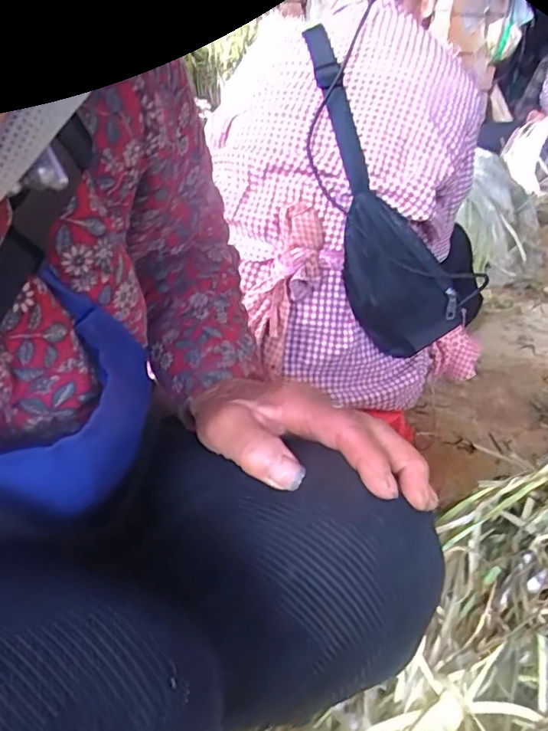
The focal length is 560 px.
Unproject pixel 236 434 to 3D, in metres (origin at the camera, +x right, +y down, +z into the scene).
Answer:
(-0.019, 0.036, 0.295)

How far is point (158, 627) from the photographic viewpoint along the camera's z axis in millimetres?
188

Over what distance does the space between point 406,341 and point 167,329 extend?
49.1 cm

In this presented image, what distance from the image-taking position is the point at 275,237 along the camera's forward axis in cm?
75.2

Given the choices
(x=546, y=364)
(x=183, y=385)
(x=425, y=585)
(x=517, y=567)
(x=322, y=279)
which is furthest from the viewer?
(x=546, y=364)

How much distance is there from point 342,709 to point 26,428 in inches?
12.90

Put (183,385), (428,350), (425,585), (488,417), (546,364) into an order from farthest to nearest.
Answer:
(546,364), (488,417), (428,350), (183,385), (425,585)

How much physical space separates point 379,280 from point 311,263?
0.298 ft

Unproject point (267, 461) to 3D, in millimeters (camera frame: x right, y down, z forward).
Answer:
(-3, 49, 290)

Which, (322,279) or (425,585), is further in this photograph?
(322,279)

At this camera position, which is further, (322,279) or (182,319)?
(322,279)

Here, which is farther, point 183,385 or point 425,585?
point 183,385

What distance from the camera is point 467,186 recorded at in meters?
0.90

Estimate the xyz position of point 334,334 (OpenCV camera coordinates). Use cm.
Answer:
(8.4, -4.3, 78.3)

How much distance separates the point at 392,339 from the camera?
0.79m

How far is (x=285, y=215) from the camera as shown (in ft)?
2.45

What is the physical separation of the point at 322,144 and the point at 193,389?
1.729ft

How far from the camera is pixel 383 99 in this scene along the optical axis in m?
0.79

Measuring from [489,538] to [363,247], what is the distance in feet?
1.29

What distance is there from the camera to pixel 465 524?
468 millimetres

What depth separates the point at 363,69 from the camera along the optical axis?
0.80 m

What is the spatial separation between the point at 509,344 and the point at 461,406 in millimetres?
446

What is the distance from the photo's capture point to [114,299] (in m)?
0.26
